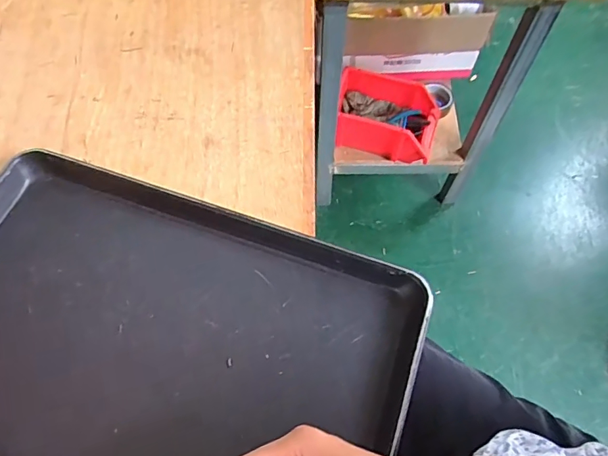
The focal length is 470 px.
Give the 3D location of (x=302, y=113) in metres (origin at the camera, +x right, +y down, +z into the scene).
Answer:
(-0.002, -0.121, 0.499)

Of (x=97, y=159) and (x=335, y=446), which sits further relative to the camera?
(x=97, y=159)

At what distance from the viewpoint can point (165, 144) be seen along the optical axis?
0.480m

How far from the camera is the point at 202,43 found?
0.554 metres

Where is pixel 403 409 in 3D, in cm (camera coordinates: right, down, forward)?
(7.2, 13.0, 34.0)

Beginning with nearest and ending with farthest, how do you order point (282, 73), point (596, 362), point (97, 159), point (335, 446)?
point (335, 446) → point (97, 159) → point (282, 73) → point (596, 362)

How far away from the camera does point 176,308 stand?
39.5 cm

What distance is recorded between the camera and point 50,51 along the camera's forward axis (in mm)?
546

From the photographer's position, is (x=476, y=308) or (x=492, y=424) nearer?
(x=492, y=424)

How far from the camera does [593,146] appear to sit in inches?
57.79

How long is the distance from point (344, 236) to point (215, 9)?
0.769 metres

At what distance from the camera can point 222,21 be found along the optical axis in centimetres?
57.2

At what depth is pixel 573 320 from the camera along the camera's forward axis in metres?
1.206

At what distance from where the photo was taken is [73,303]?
39.9 cm

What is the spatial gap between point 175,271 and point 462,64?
3.408 ft

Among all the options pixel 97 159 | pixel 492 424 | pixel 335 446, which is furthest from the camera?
pixel 97 159

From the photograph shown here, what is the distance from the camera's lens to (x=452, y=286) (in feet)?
3.913

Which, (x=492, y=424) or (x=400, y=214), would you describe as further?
(x=400, y=214)

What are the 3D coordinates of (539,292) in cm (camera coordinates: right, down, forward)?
(61.4, 16.9, 123.3)

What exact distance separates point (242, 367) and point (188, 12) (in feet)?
1.433

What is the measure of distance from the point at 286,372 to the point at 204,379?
0.064 meters

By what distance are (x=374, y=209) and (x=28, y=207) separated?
38.64 inches

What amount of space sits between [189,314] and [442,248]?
0.984 m
